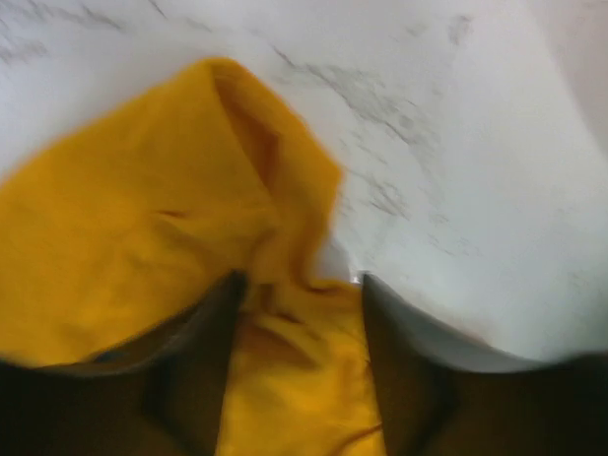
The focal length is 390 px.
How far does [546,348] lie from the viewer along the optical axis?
0.606ft

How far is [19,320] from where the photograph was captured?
0.136m

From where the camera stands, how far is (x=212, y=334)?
10.6 cm

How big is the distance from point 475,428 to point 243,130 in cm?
11.8

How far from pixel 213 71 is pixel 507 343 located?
0.576ft

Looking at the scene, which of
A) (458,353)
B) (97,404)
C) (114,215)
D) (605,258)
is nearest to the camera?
(97,404)

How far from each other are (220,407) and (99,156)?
93mm

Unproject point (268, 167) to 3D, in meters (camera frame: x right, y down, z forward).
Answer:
(-0.013, -0.023, 0.145)

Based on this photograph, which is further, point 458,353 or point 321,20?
point 321,20

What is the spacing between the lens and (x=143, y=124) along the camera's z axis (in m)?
0.131

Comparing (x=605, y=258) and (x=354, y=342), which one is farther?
(x=605, y=258)

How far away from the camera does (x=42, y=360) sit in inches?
5.50

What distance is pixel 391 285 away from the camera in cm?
16.6

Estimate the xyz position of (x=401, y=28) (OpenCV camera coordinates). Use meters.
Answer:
(0.038, -0.078, 0.150)

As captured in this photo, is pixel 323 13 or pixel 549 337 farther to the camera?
pixel 549 337

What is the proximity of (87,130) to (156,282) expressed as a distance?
0.059 m

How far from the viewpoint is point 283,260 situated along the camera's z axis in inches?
5.82

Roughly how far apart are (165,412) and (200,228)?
7.9 cm

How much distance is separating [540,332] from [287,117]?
0.510 ft

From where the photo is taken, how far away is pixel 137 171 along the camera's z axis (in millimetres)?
134

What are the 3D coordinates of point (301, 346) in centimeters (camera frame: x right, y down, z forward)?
(-0.1, 4.7, 15.2)

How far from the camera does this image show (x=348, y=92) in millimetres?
151

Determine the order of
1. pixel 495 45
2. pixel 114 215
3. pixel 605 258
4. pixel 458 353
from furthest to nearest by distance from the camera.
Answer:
pixel 605 258 → pixel 495 45 → pixel 114 215 → pixel 458 353
